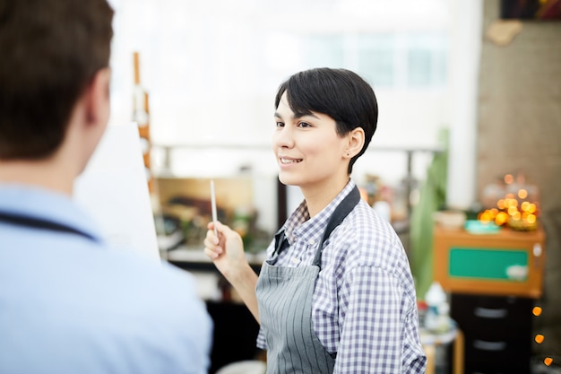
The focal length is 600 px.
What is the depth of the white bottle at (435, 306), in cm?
338.1
